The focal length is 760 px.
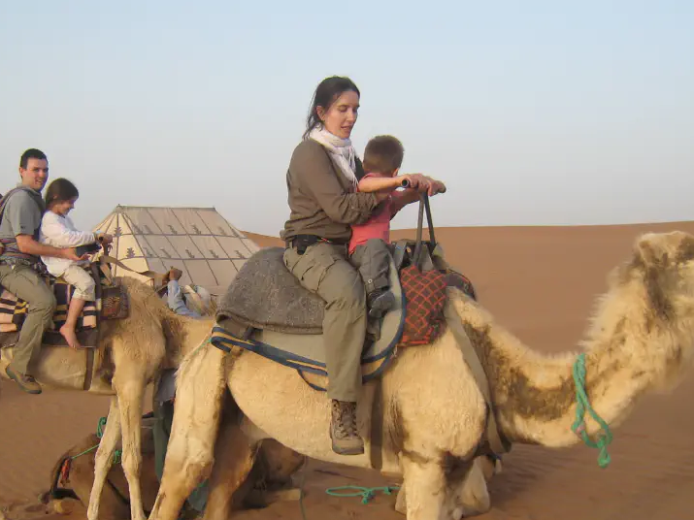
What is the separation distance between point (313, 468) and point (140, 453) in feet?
9.09

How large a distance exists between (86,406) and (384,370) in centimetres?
1204

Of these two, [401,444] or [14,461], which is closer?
[401,444]

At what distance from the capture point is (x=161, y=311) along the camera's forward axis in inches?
305

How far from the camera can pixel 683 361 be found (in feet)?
11.1

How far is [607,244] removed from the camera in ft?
142

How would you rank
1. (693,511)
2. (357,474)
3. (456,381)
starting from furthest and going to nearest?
(357,474)
(693,511)
(456,381)

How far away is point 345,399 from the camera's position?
367 cm

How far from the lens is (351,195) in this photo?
3.90 meters

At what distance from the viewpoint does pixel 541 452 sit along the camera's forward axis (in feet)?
31.6

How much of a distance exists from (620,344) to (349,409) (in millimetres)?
1312

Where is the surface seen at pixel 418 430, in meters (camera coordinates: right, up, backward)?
(0.35, -0.83, -3.64)

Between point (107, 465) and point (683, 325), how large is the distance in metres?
5.72

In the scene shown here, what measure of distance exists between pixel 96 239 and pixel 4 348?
136 centimetres

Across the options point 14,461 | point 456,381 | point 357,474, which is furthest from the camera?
point 14,461

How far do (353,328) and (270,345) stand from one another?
623 millimetres

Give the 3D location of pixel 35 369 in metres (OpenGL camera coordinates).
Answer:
(-2.93, -1.03, -7.09)

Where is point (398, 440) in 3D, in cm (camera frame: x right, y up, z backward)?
(26, -91, -375)

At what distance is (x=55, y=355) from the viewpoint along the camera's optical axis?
23.4ft

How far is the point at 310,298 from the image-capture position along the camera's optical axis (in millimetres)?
4078

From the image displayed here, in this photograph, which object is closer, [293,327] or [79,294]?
[293,327]

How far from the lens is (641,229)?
5536 centimetres

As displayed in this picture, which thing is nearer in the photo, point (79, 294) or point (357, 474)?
point (79, 294)
